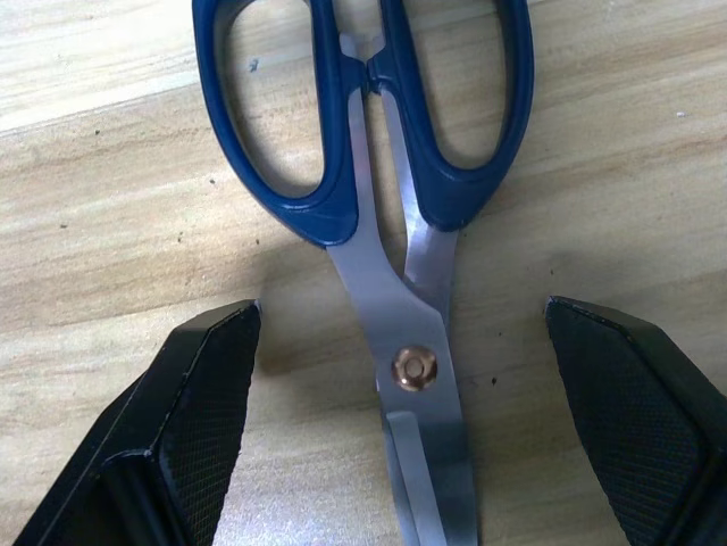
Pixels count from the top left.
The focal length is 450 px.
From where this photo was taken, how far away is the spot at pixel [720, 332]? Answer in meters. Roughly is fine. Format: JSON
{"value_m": 0.10}
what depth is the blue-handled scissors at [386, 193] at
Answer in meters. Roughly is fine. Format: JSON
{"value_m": 0.11}
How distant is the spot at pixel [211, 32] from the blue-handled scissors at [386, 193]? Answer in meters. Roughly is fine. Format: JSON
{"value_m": 0.06}
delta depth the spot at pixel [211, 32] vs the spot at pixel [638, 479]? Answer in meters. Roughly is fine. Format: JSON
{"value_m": 0.05}
